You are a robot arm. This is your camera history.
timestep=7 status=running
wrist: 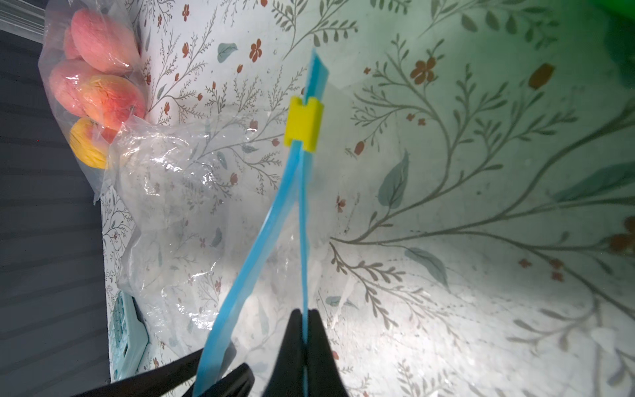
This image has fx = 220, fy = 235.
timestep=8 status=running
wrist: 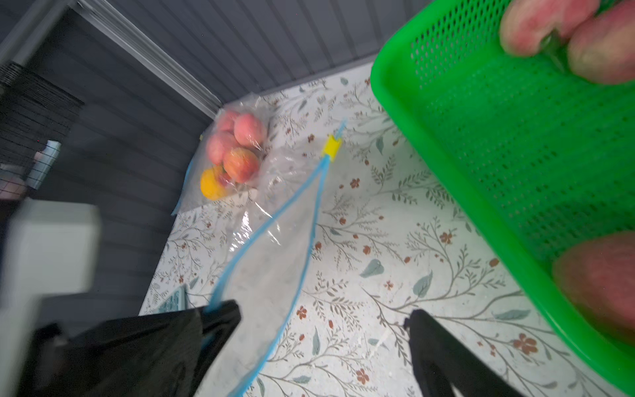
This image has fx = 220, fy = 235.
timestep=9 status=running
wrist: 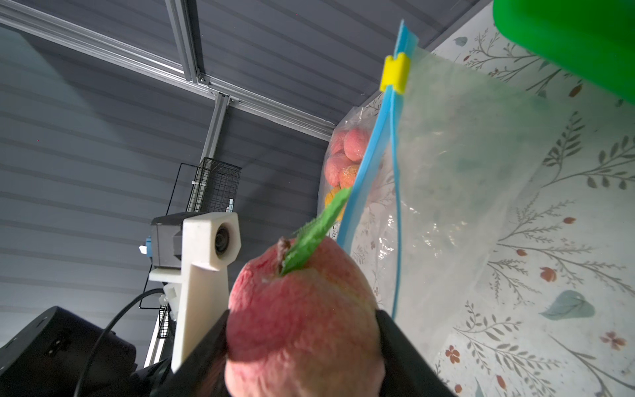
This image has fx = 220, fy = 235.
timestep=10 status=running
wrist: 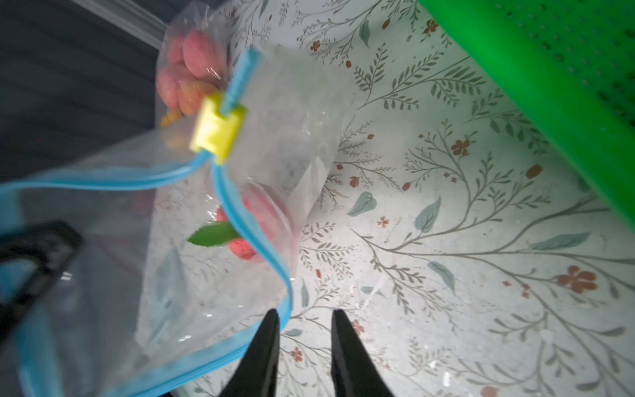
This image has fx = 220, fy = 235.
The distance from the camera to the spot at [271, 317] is 8.7cm.
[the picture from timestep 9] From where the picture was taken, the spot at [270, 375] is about 6.3cm away.
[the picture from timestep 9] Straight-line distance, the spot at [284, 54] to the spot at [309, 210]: 43.2cm.
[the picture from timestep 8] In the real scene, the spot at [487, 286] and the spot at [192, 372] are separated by 27.4cm, point to point.
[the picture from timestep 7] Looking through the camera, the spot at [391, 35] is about 13.0cm away.
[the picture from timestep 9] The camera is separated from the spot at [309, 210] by 76.1cm.
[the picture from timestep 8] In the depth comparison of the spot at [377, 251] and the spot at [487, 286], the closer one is the spot at [487, 286].
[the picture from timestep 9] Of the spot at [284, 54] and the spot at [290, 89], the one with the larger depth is the spot at [290, 89].
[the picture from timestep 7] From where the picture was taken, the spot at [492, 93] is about 10.4cm away.
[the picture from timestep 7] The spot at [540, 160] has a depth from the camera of 9.6cm.
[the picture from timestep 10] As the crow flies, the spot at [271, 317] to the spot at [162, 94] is 44.1cm.
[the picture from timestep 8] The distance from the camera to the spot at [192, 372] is 8.8cm.
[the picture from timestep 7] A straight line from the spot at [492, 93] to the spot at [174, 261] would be 31.3cm long.
